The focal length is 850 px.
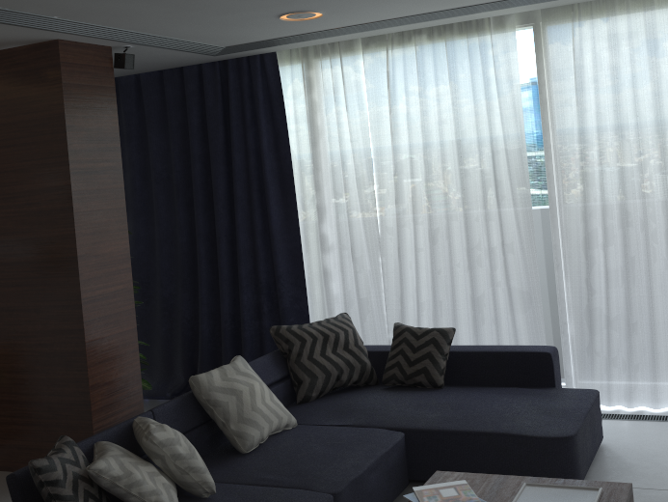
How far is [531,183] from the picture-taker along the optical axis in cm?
561

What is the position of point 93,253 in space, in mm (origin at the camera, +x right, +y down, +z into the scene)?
(-1424, 9, 5134)

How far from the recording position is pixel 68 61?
16.3 ft

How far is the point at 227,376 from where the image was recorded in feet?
14.6

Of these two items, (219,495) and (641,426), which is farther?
(641,426)

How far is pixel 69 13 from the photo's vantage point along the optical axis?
4.24 metres

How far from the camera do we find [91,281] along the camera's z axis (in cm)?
512

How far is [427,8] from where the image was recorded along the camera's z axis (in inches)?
192

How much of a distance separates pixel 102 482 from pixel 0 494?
1997 millimetres

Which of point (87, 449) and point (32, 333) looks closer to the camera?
point (87, 449)

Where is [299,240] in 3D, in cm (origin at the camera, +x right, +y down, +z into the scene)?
(-25, -8, 625)

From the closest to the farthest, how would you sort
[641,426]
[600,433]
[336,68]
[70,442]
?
[70,442], [600,433], [641,426], [336,68]

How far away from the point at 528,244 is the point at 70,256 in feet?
9.36

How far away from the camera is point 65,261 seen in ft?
16.6

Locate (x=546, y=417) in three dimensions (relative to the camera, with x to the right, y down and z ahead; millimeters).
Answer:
(1083, 844, 4400)

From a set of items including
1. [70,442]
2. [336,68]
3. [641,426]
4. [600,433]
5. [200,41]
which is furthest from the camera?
[336,68]

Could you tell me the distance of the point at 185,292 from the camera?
6.71 metres

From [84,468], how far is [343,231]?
3.05 m

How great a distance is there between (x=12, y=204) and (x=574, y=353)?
3.61 m

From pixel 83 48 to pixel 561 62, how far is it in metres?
2.95

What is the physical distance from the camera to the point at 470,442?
14.1 ft

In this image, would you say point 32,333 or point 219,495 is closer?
point 219,495

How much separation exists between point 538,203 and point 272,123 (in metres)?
2.03
